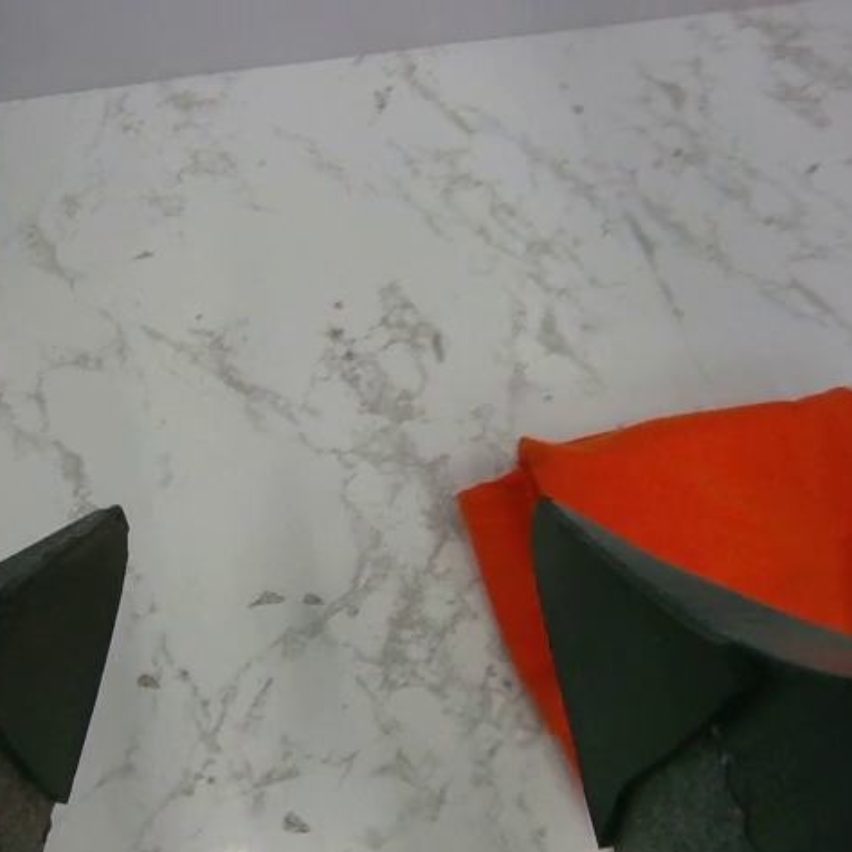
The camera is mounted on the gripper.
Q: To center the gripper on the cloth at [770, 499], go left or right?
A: Pretty sure it's right.
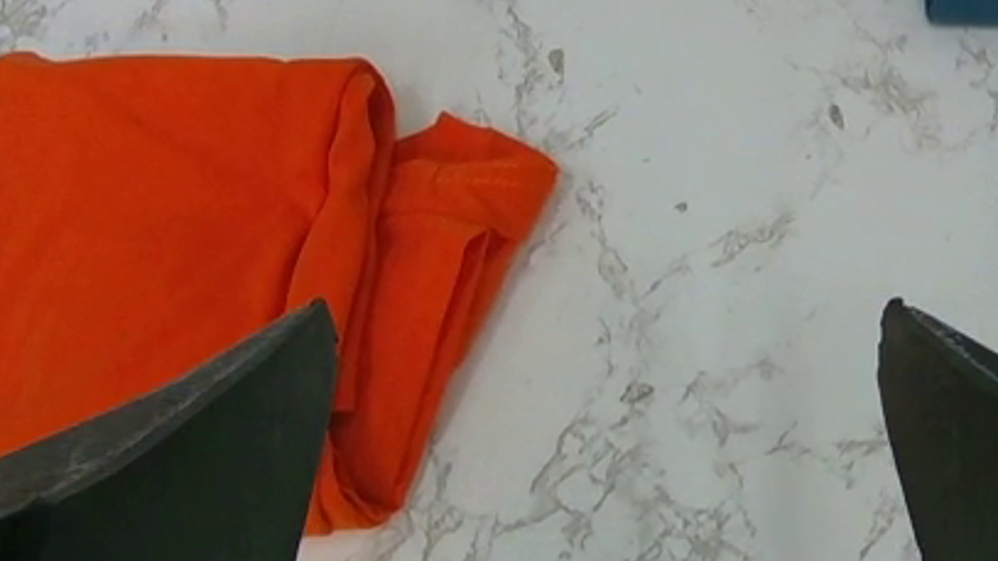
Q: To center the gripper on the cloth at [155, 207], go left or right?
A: Pretty sure it's left.
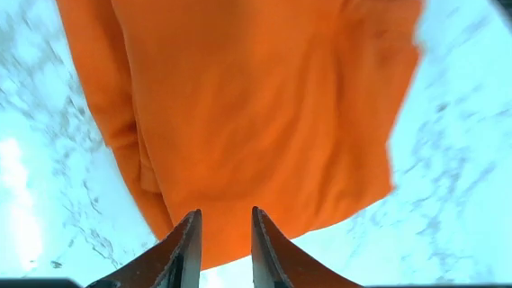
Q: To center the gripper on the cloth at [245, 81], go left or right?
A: Pretty sure it's right.
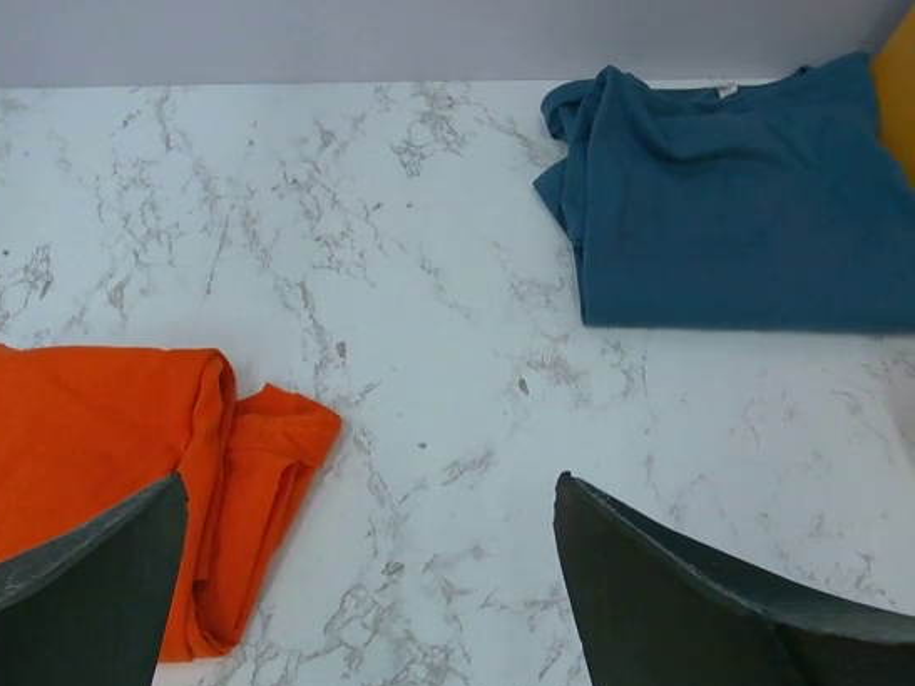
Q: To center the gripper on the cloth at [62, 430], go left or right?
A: Pretty sure it's left.
